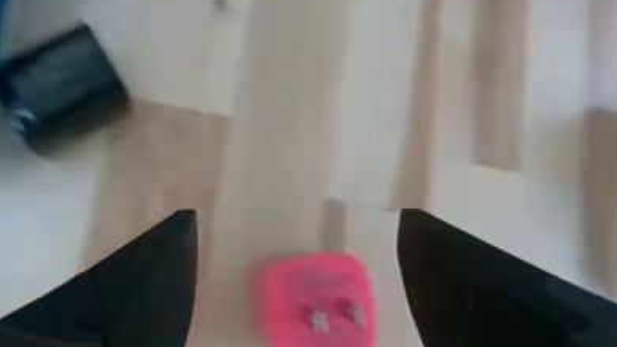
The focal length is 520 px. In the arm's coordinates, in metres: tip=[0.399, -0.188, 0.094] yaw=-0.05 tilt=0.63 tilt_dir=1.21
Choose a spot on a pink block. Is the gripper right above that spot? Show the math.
Pink block: at (312, 311)
Going straight down, the gripper lands at: (229, 250)
Gap right in the picture: about 0.021 m
Gap up in the picture: about -0.021 m
Picture right, in the arm's axes = (cos(yaw), sin(yaw)) = (cos(-0.05), sin(-0.05)) = (0.999, -0.050)
Picture up, in the arm's axes = (-sin(yaw), cos(yaw)) = (0.050, 0.999)
Move = gap right * picture right + gap up * picture up = 0.021 * (0.999, -0.050) + (-0.021) * (0.050, 0.999) = (0.020, -0.022) m
New position = tip + move = (0.399, -0.188) + (0.020, -0.022) = (0.419, -0.210) m
Distance to move = sqrt(0.020^2 + (-0.022)^2) = 0.030 m
Lined up (within 0.02 m)? 0.030 >= 0.02, so no
